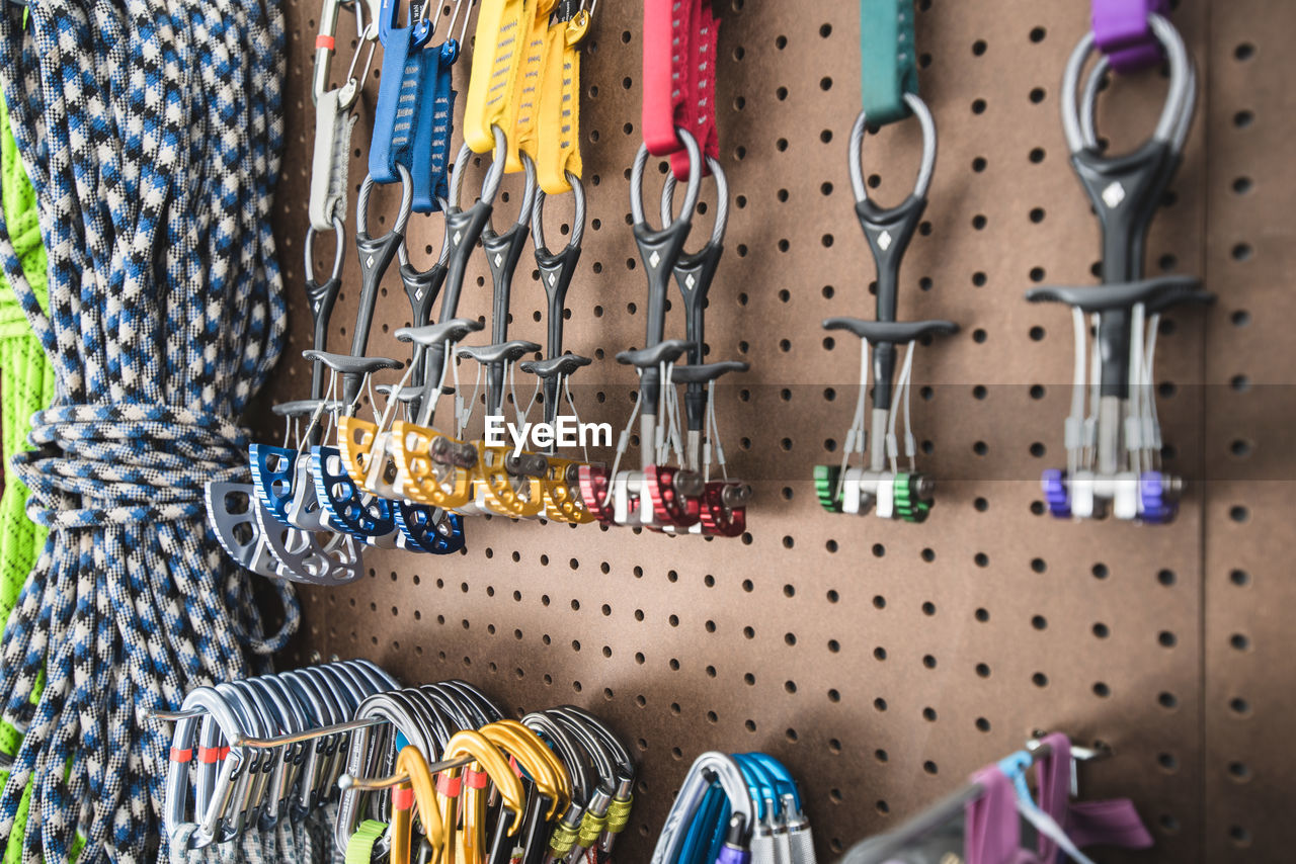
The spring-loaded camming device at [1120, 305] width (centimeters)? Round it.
Something like 6 centimeters.

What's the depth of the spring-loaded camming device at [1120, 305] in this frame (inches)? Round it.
16 inches or so.

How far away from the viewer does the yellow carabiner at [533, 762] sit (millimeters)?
514 millimeters from the camera.

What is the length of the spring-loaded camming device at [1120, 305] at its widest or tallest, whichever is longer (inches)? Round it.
I'd say 7 inches.

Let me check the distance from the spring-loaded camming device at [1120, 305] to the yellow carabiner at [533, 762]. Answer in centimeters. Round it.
31 centimeters

